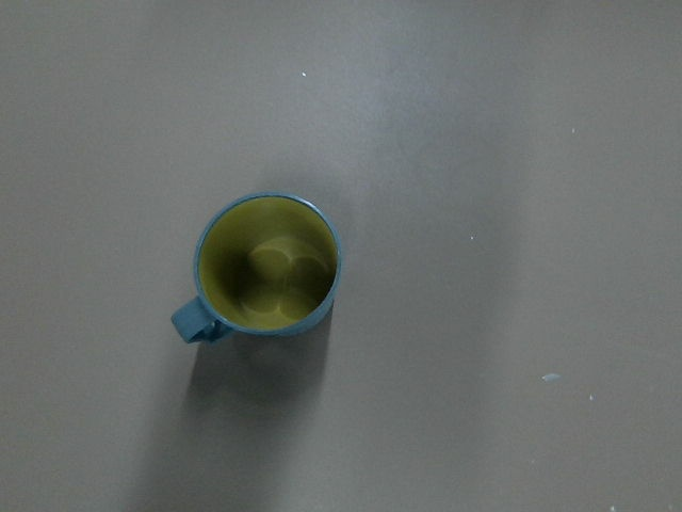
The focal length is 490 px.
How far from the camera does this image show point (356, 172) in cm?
39.1

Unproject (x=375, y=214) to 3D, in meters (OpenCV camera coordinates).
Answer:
(0.026, -0.031, 0.384)

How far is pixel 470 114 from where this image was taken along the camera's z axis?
0.402m

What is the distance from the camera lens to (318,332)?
36.5cm

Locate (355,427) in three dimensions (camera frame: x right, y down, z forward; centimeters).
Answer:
(0.9, 12.3, 35.2)

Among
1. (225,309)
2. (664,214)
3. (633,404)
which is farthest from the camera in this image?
(664,214)

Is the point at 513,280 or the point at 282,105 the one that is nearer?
the point at 513,280

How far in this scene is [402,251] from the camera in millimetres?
379

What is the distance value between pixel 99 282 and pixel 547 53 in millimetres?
404

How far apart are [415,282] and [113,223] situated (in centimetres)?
23.5

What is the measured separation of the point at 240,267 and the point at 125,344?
0.328 ft

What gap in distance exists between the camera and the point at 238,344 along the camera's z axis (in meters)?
0.362

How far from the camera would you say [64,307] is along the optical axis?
0.364 metres

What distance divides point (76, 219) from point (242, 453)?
0.710 feet

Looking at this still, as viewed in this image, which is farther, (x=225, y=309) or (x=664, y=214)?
(x=664, y=214)

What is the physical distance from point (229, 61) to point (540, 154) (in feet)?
0.869

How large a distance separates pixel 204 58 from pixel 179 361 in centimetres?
24.5

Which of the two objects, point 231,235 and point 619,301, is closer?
point 231,235

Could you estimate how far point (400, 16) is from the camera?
0.419 meters

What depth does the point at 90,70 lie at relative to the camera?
15.84 inches

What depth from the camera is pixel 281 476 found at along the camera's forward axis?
344 millimetres

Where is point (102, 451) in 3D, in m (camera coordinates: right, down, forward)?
(-0.168, 0.138, 0.344)

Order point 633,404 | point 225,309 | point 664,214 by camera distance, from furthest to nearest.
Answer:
point 664,214, point 633,404, point 225,309
